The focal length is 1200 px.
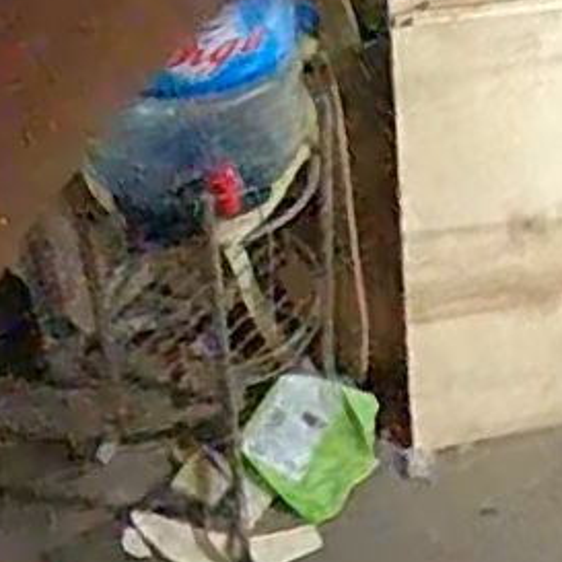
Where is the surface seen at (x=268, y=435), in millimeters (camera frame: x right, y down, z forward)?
(-18, 231, 1811)

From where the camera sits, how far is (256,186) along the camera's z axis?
140.5 centimetres

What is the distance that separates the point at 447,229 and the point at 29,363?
706mm

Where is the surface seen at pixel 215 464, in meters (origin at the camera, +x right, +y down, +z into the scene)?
(-0.099, 0.280, 1.856)

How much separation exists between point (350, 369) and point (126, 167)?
58.5cm

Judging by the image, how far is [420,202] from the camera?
1.72 m

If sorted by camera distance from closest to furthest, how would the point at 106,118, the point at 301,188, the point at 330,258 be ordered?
the point at 106,118 < the point at 301,188 < the point at 330,258

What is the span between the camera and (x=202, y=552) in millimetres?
1751

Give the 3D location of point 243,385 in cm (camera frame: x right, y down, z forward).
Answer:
(-5.5, 15.8, 182.3)

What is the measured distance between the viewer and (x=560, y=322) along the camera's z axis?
183.3cm

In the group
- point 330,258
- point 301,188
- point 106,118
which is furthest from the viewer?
point 330,258

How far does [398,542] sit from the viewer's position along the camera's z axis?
1779mm

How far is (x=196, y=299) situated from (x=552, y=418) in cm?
59.8

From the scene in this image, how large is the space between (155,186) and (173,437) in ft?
2.00

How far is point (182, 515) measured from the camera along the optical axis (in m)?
1.83

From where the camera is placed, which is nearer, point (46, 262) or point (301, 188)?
point (301, 188)

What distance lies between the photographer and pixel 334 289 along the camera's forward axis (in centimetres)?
172.9

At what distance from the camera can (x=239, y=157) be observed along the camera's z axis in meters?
1.36

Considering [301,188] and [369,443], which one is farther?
[369,443]

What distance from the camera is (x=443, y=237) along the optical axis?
5.712ft

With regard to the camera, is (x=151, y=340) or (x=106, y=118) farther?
(x=151, y=340)

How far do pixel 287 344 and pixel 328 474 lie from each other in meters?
0.22

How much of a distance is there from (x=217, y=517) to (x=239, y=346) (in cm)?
25.0
